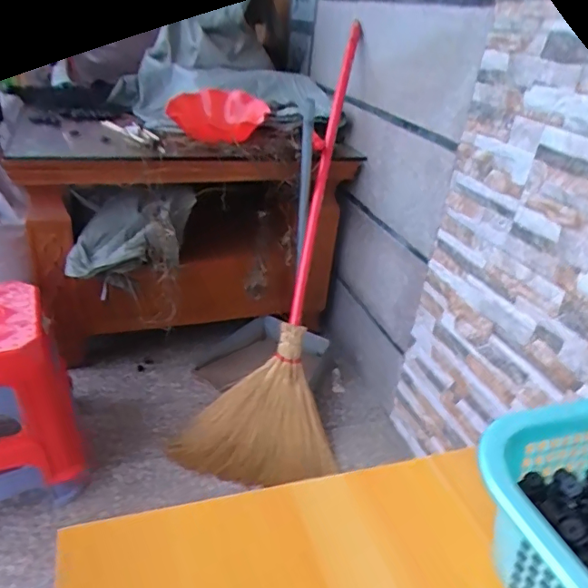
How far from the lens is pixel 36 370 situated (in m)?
0.831

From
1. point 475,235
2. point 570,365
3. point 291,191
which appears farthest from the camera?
point 291,191

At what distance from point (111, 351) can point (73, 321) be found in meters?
0.125

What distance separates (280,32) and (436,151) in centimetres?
106.3

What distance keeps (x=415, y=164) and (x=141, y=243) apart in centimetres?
60.6

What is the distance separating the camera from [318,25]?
1.496 m

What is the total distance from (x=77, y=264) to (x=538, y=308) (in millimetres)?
879

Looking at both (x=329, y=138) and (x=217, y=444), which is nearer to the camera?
(x=217, y=444)

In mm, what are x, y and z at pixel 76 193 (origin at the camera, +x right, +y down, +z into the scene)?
(-452, -208, 1057)

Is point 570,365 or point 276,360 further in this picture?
point 276,360

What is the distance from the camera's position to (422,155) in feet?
3.435

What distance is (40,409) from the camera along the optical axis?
0.840m

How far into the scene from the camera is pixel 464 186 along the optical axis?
0.909 m

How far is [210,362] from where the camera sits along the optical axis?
1.331 meters

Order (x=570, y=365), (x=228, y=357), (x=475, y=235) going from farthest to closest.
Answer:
(x=228, y=357) > (x=475, y=235) > (x=570, y=365)

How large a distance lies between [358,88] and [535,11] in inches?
21.90

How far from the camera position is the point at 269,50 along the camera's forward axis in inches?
67.47

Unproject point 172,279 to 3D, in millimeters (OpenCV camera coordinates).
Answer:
(-282, -33, 1183)

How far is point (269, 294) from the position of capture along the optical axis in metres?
1.347

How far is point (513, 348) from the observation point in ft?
2.698

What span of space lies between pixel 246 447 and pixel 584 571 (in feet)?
2.911

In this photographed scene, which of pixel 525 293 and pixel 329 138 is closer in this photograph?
pixel 525 293

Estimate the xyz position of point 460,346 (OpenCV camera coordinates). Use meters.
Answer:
(0.308, 0.097, 0.942)
